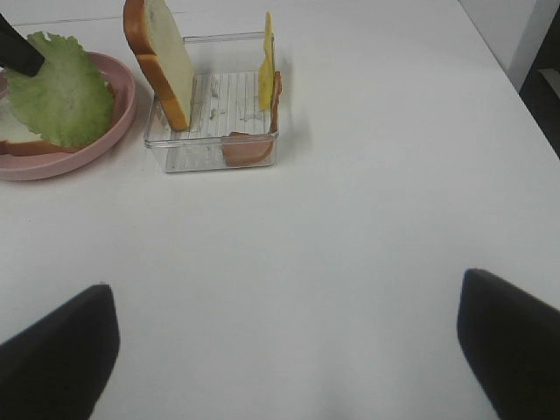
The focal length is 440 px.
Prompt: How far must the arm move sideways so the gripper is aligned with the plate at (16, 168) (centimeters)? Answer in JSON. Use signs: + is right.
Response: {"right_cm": -25.2}

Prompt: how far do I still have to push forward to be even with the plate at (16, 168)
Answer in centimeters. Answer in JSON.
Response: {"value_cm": 31.9}

